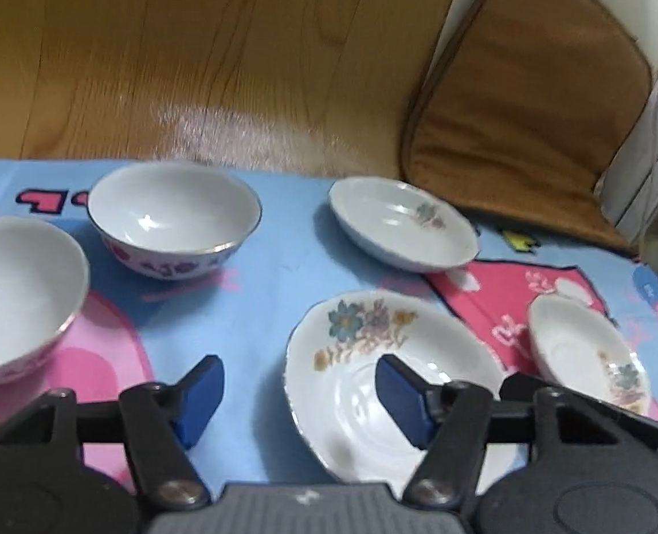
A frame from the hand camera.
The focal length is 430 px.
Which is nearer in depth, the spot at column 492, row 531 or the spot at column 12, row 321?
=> The spot at column 492, row 531 is closer to the camera.
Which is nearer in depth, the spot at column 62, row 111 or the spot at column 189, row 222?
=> The spot at column 189, row 222 is closer to the camera.
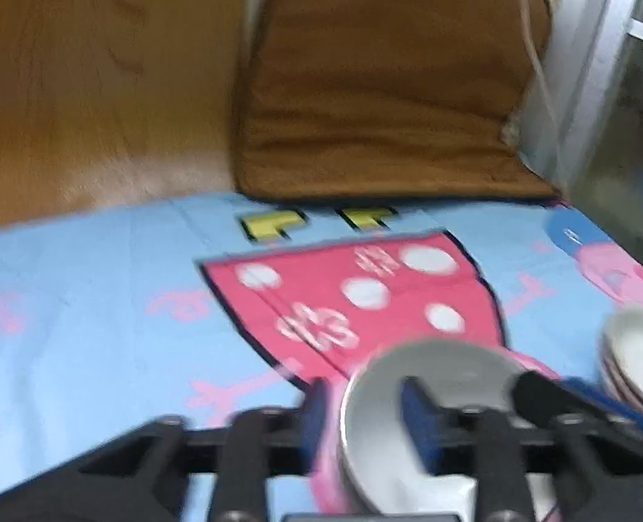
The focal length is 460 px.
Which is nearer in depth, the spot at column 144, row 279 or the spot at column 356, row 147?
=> The spot at column 144, row 279 is closer to the camera.
